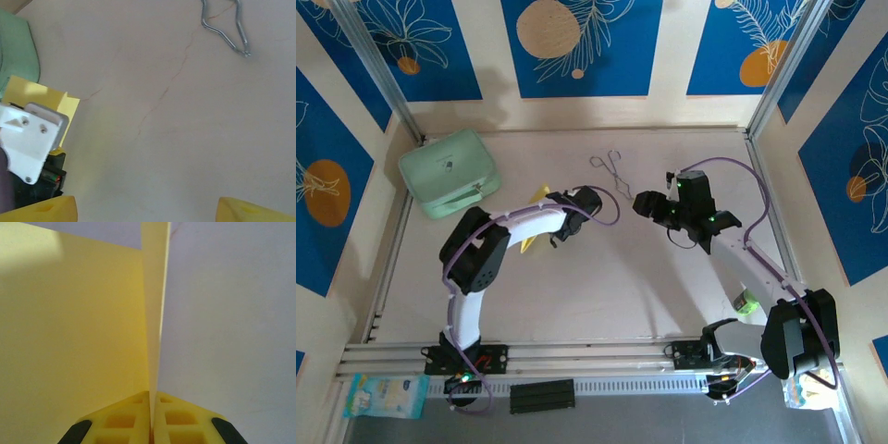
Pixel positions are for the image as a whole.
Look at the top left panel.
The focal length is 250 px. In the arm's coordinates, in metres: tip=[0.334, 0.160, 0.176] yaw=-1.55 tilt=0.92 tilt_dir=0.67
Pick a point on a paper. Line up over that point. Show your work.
Paper: at (39, 93)
Going straight down, the gripper lands at: (259, 189)
Gap right in the picture: about -0.180 m
Gap up in the picture: about 0.096 m
Picture right, in the arm's axes = (cos(yaw), sin(yaw)) = (cos(-1.55), sin(-1.55)) = (0.021, -1.000)
Picture up, in the arm's axes = (-sin(yaw), cos(yaw)) = (1.000, 0.021)
Move = gap right * picture right + gap up * picture up = -0.180 * (0.021, -1.000) + 0.096 * (1.000, 0.021) = (0.092, 0.182) m
Goal = tip + move = (0.334, 0.160) + (0.092, 0.182) = (0.426, 0.342) m
Distance to move = sqrt(0.092^2 + 0.182^2) = 0.204 m
Lined up to begin with (within 0.02 m)? 0.204 >= 0.02, so no
